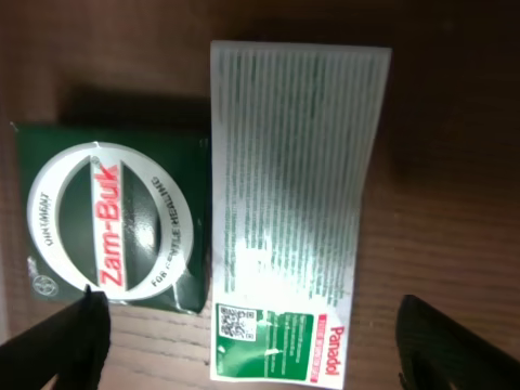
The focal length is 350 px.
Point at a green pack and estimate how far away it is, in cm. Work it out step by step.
Pixel: (115, 183)
Endpoints: (26, 214), (205, 223)
Size in pixels = sqrt((205 - 26)^2 + (223 - 214)^2) = 179 px
Actual size ≈ 6.0 cm
Depth = focal length * actual size / size in pixels = 350 * 6.0 / 179 = 11.7 cm
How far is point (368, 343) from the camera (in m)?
0.153
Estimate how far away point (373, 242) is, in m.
0.139
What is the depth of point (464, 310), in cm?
14.5
